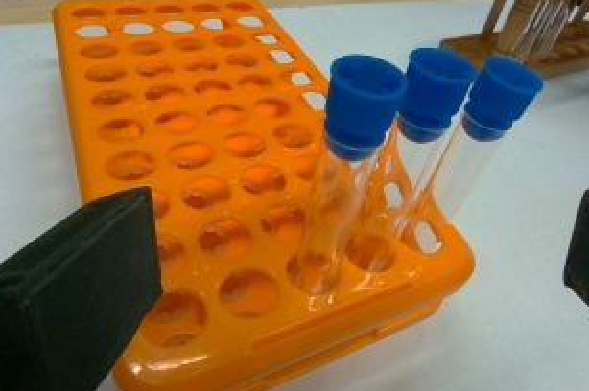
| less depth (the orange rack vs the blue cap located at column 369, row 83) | the blue cap |
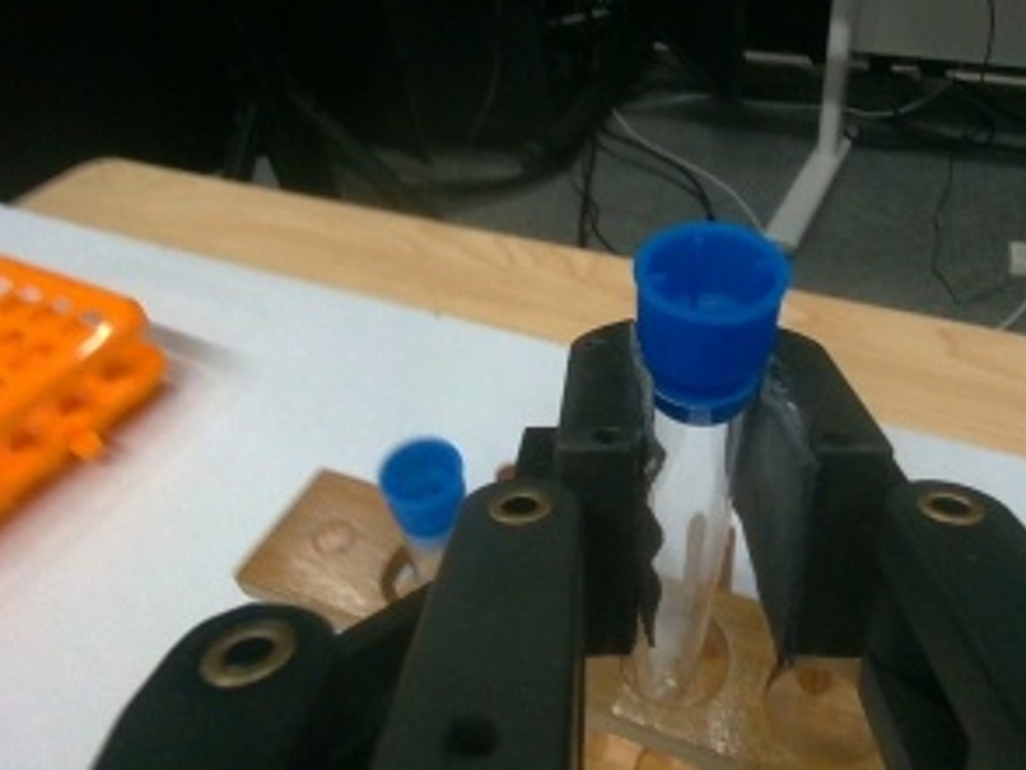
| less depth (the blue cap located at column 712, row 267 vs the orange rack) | the blue cap |
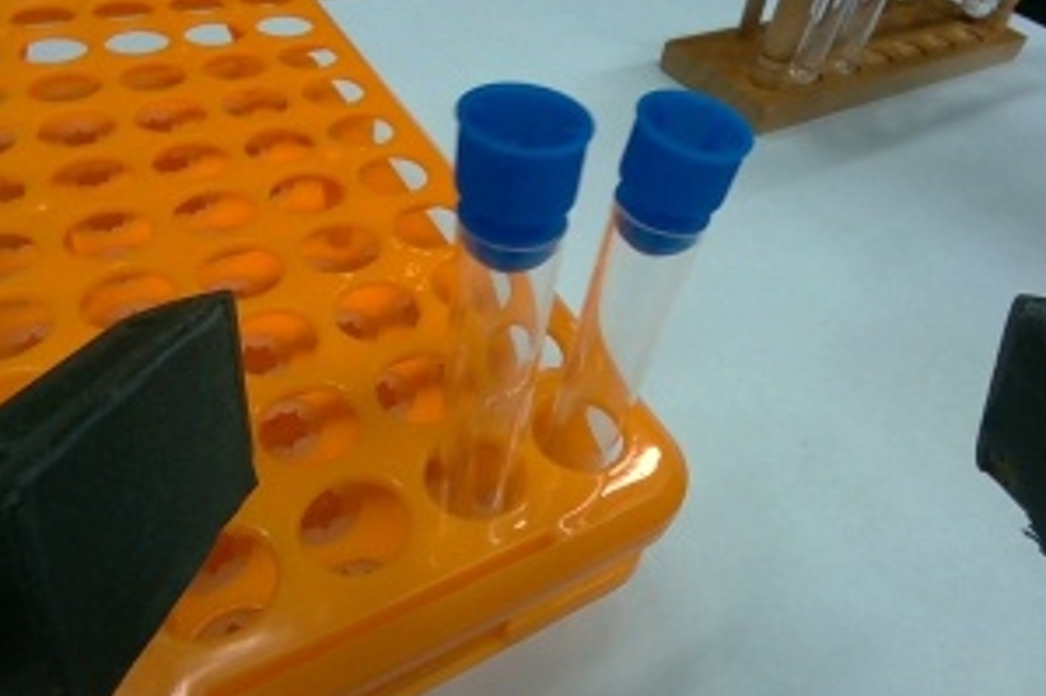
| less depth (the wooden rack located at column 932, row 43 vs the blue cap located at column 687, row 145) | the blue cap |
